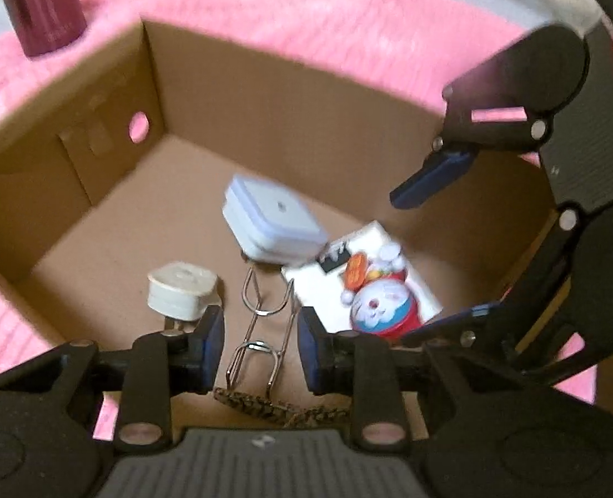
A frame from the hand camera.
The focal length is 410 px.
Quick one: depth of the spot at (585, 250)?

approximately 4.7in

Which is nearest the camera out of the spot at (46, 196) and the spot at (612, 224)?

the spot at (612, 224)

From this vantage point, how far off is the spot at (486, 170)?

approximately 9.0in

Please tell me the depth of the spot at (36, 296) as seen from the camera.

approximately 10.7in

